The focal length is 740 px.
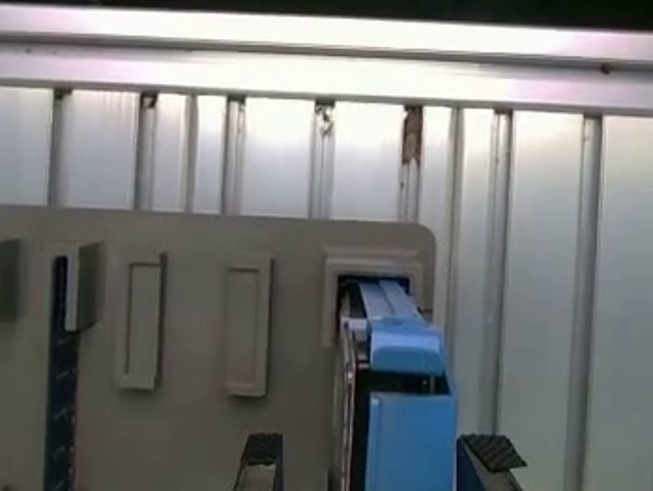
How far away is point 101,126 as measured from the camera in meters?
0.334

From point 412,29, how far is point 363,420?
20.3 cm

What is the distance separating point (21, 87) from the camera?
334mm

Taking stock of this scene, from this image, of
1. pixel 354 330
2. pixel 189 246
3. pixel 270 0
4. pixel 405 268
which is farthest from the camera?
pixel 270 0

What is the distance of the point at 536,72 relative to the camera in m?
0.327

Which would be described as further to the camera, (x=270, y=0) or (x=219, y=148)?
(x=270, y=0)

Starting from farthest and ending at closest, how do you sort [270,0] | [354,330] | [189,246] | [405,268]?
1. [270,0]
2. [189,246]
3. [405,268]
4. [354,330]

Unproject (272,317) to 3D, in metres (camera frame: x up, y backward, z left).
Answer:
(-0.031, -0.327, 0.024)

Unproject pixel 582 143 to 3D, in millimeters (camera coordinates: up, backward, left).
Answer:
(46, -331, -115)

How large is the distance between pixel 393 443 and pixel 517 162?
0.187 metres

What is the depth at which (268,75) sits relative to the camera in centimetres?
33.0

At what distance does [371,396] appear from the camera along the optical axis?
0.177 metres

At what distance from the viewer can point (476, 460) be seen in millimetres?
151

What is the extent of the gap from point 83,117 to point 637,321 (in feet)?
0.872

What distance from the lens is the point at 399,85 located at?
328 millimetres

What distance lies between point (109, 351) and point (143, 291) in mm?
33

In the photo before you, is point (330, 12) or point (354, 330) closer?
point (354, 330)

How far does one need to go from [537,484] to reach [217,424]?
0.145 meters

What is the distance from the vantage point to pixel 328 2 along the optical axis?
1.142m

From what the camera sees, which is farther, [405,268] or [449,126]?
[449,126]

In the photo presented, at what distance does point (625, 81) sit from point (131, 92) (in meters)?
0.222

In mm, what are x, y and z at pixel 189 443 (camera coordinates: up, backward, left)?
(-86, -333, 60)

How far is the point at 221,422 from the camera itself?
0.332 m
